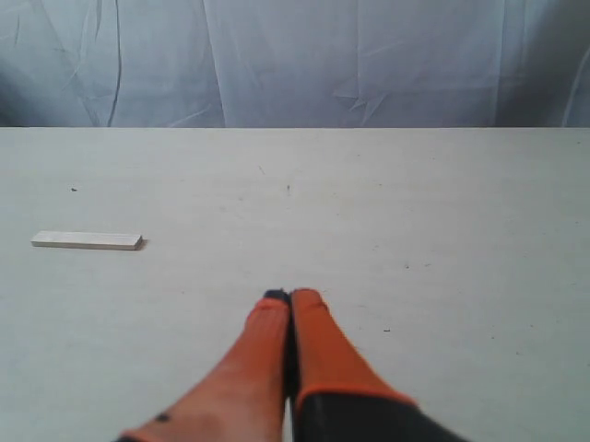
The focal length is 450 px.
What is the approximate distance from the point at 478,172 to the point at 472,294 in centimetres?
21.7

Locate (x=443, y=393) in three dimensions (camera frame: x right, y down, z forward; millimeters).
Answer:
(99, 127, 304)

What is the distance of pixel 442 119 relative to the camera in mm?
769

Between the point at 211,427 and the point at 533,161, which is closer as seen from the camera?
the point at 211,427

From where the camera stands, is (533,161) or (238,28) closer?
(533,161)

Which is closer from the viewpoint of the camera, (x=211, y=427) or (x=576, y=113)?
(x=211, y=427)

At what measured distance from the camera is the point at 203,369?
1.081 feet

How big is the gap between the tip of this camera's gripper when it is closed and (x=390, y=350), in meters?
0.239

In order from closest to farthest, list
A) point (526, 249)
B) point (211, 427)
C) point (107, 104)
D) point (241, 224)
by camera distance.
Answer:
point (211, 427) → point (526, 249) → point (241, 224) → point (107, 104)

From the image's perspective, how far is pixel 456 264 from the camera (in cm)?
41.1

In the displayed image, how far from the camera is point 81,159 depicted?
64.0 cm

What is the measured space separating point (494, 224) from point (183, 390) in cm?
33.0

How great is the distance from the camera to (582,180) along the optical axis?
20.57 inches

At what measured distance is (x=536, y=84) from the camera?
0.716 meters

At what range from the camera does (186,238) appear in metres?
0.467

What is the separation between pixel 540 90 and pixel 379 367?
0.593 m

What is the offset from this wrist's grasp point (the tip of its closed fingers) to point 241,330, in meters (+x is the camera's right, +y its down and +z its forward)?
(-0.040, 0.069, 0.238)

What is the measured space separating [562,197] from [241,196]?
0.353m

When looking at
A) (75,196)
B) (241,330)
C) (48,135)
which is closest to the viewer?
(241,330)

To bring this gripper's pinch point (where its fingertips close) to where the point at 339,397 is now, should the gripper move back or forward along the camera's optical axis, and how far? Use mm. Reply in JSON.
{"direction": "back", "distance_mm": 50}

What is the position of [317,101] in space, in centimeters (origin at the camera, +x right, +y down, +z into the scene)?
(4.1, -17.3, 78.5)

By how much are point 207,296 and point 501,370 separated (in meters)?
0.234

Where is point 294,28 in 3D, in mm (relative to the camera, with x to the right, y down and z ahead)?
(1, -277, 725)

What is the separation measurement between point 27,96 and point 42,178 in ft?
1.304

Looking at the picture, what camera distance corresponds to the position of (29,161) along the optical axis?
2.109 ft

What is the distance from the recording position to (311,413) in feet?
0.224

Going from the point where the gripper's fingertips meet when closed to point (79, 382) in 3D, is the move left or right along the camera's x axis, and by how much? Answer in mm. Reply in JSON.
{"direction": "left", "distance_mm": 151}
